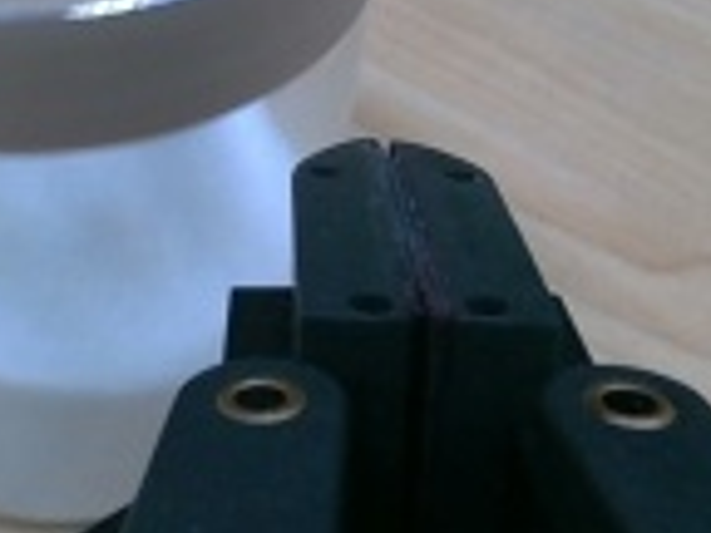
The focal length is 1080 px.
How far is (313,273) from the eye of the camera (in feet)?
0.28

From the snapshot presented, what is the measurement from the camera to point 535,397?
77 millimetres

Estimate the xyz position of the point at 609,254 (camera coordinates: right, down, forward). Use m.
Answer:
(0.048, -0.003, 0.206)

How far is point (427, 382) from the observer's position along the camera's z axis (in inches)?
3.25

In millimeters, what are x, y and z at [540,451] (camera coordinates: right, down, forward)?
(13, 13, 75)

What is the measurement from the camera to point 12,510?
5.96 inches

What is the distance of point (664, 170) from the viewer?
0.22 metres

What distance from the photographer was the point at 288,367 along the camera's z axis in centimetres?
7.8

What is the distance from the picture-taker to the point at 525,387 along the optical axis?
0.08m

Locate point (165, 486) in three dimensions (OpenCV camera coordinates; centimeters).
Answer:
(-1.1, 1.3, 6.5)

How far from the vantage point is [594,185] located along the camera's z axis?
0.22 meters

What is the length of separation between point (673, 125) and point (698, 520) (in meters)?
0.18

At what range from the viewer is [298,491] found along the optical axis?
65mm

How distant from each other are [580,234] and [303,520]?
0.510 feet

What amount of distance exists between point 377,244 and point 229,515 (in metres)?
0.04
